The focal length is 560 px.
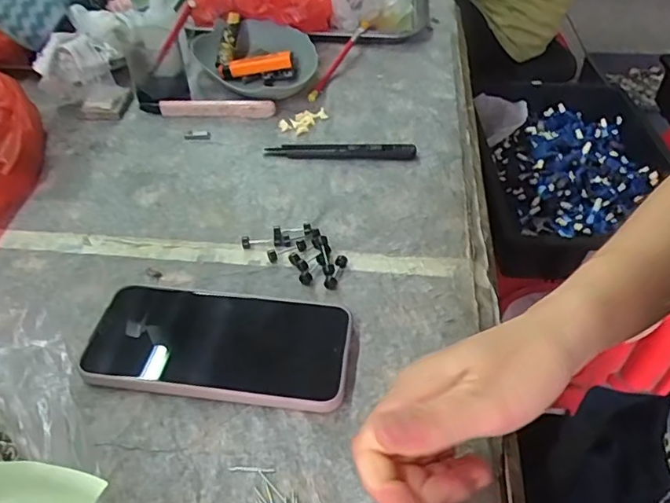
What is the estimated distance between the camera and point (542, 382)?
234 mm

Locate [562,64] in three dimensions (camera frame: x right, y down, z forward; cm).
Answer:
(48.8, -40.1, 119.1)

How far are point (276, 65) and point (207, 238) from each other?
10.23 inches

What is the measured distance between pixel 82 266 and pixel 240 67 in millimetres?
296

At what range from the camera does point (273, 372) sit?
33.7 cm

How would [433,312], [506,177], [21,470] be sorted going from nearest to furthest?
[21,470] → [433,312] → [506,177]

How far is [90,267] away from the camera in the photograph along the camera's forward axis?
1.360ft

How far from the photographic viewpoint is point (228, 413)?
1.078 feet

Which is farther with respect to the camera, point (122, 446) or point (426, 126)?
point (426, 126)

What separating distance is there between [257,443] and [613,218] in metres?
0.690

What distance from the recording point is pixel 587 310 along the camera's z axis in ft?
0.836

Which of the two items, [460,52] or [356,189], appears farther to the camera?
[460,52]

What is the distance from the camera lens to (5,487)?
0.736ft

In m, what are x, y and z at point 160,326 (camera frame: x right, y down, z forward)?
(-0.113, 0.049, 0.360)

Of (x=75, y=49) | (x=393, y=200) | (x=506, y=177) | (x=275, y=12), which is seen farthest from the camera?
(x=506, y=177)

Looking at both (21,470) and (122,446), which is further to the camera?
(122,446)

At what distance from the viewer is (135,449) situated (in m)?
0.312

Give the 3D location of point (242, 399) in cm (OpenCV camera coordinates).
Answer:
(-5.4, 8.7, 32.6)

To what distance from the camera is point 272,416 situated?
32.7cm

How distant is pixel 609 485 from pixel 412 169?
28.4 centimetres

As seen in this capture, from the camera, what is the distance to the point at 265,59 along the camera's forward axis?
0.603m

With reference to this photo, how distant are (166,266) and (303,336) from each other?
12.9 centimetres

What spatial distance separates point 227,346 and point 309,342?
52 millimetres
